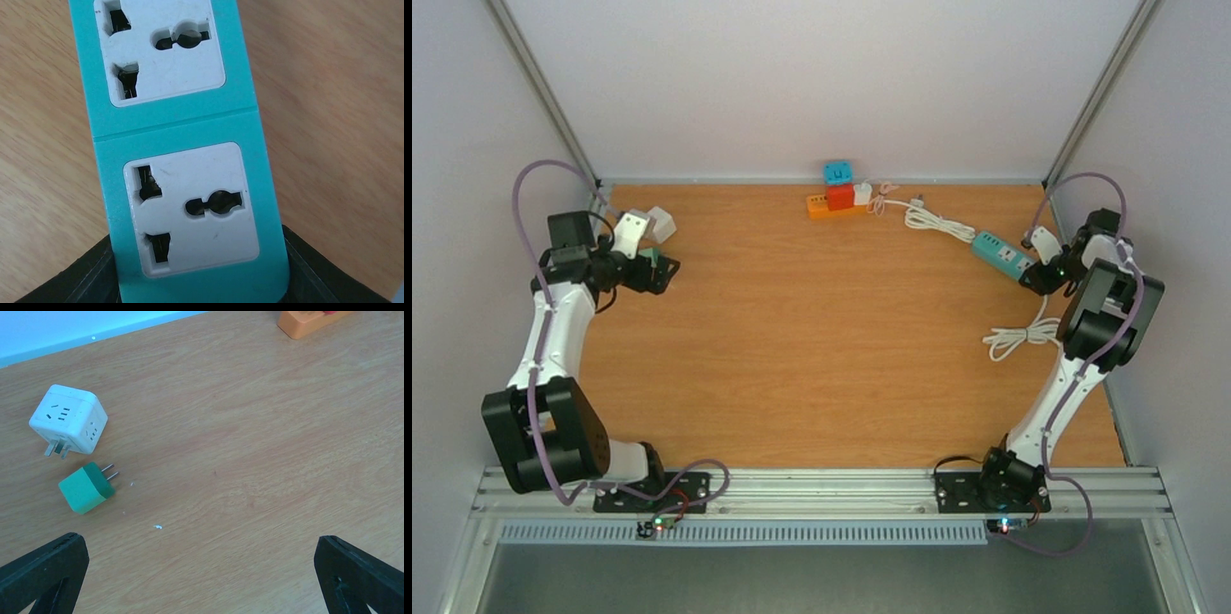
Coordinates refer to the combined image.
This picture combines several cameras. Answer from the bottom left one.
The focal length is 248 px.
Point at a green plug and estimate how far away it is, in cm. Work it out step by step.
Location: (85, 489)
Endpoints: (80, 468), (102, 501)
Span in pixels = √((102 - 80)² + (501 - 468)²) = 40 px
True span ≈ 4.4 cm
Depth = focal length · true span / span in pixels = 248 · 4.4 / 40 = 27.3 cm
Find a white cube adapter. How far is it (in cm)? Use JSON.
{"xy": [67, 419], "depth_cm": 26.1}
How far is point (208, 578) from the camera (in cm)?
25.6
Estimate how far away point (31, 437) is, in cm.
31.5
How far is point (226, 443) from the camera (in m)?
0.320
